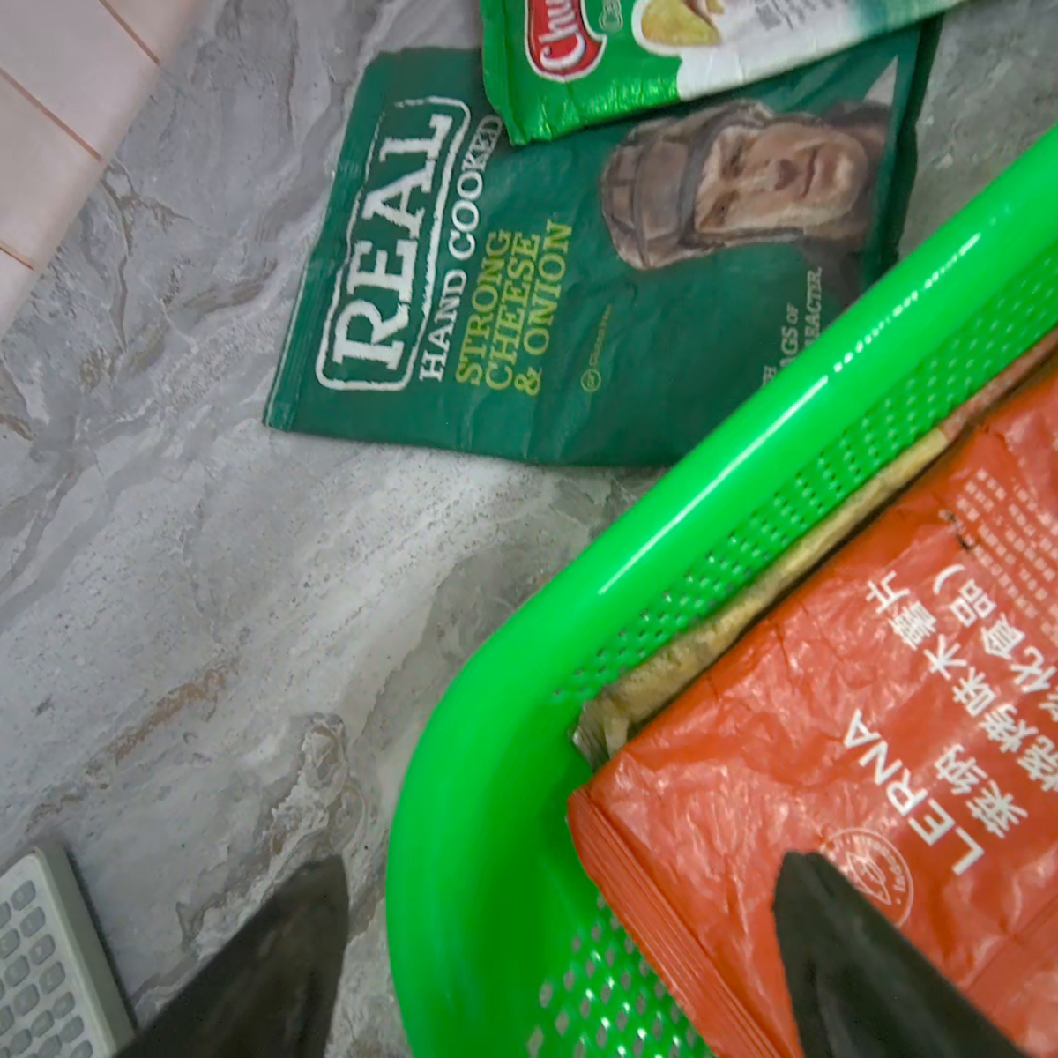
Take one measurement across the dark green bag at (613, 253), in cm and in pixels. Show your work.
Physical size ≈ 24.9 cm
Edges: (307, 267), (894, 242)
Apparent size = √((894 − 307)² + (267 − 242)²) = 588 px
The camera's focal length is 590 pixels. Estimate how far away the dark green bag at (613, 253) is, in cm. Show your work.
Distance = focal length × physical size ÷ apparent size = 590 × 24.9 ÷ 588 = 25.0 cm
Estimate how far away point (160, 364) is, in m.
0.296
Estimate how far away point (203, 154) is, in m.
0.316
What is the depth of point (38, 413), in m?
0.307
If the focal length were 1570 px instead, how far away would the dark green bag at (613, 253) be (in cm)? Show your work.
Distance = focal length × physical size ÷ apparent size = 1570 × 24.9 ÷ 588 = 66.5 cm
